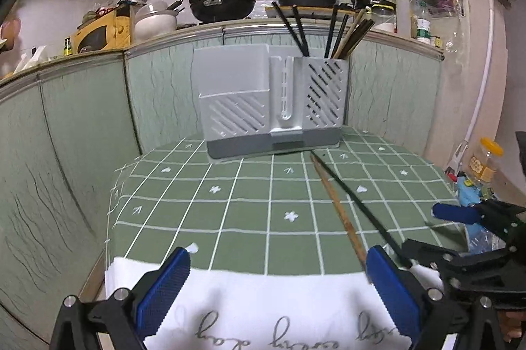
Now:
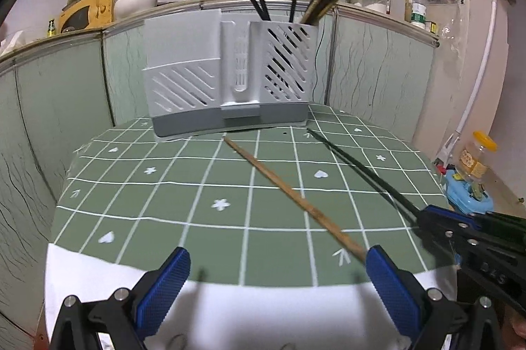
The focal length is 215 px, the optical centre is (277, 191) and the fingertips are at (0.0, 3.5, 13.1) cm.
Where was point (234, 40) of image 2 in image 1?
[280, 73]
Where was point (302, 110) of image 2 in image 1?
[336, 134]
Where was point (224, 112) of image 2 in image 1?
[274, 138]
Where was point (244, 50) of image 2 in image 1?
[285, 80]
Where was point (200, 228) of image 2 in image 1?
[278, 235]
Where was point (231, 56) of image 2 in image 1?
[278, 87]
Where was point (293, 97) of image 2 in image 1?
[329, 122]
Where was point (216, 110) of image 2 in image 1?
[266, 136]
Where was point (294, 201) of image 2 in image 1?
[338, 212]
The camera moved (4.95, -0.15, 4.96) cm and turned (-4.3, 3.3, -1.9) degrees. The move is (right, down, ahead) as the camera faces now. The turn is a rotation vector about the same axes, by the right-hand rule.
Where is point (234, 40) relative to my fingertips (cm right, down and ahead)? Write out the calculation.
In image 1: (280, 73)
Lens distortion: too large to triangulate
Depth ~ 21.9 cm
Right of the camera ~ -5.4 cm
Down from the camera ~ -19.1 cm
Offset = (right, down, depth) - fingertips = (-5.4, -19.1, 21.9) - (0.0, 3.5, 13.1) = (-5.4, -22.6, 8.8) cm
Between the fingers? no
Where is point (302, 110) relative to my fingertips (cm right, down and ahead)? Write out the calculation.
In image 1: (336, 134)
Lens distortion: too large to triangulate
Depth ~ 31.3 cm
Right of the camera ~ 3.9 cm
Down from the camera ~ -12.5 cm
Offset = (right, down, depth) - fingertips = (3.9, -12.5, 31.3) - (0.0, 3.5, 13.1) = (3.9, -16.0, 18.2) cm
Between the fingers? no
